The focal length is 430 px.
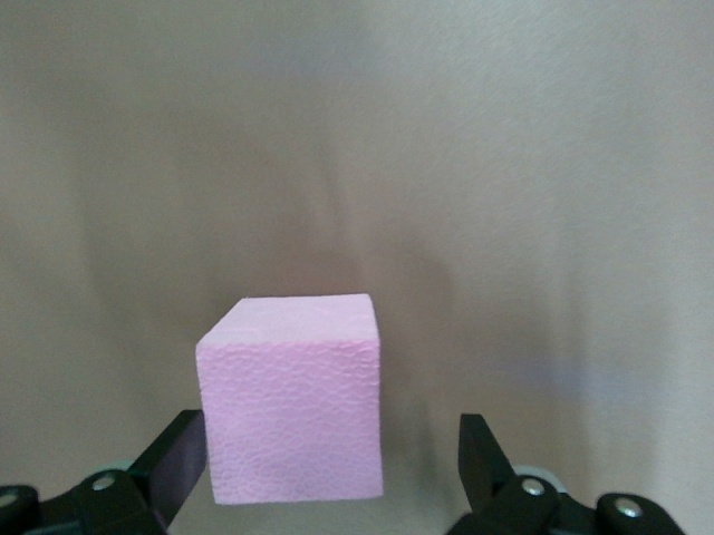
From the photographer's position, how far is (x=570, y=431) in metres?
0.20

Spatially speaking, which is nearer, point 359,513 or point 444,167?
point 444,167

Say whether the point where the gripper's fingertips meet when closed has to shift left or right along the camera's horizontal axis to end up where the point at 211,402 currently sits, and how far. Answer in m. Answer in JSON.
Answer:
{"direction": "left", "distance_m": 0.040}

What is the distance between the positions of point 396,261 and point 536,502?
0.11 metres

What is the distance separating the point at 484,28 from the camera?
0.17 metres

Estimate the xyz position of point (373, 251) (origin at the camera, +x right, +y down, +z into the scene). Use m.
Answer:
(0.006, -0.009, 0.193)

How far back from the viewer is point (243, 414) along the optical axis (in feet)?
0.48

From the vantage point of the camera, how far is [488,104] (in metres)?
0.18

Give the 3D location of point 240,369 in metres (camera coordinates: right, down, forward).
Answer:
(-0.039, 0.032, 0.142)

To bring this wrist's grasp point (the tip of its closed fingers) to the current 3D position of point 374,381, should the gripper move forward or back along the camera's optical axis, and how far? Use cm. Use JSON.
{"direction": "back", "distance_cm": 2.4}

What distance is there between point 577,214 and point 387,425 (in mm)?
130

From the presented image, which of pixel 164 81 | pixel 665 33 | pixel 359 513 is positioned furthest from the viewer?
pixel 359 513

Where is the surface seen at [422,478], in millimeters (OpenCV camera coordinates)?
(31, 103, 215)

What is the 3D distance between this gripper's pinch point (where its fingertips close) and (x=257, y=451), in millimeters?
30

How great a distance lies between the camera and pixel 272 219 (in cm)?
19.4

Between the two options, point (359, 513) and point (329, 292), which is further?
point (359, 513)

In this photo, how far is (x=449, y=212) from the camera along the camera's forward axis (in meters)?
0.19

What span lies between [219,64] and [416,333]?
14.6 centimetres

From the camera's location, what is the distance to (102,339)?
0.706 ft

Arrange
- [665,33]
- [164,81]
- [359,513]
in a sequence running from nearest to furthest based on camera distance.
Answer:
[665,33], [164,81], [359,513]

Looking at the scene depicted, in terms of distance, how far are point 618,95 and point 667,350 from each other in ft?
0.37

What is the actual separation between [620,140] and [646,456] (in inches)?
5.72

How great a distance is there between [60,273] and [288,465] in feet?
0.50

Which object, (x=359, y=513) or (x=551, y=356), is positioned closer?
(x=551, y=356)

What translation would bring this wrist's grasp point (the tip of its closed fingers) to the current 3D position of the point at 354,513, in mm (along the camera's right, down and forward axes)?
(7, 63, 59)

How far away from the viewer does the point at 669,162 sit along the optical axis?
174 mm

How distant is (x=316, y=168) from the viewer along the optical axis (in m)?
0.19
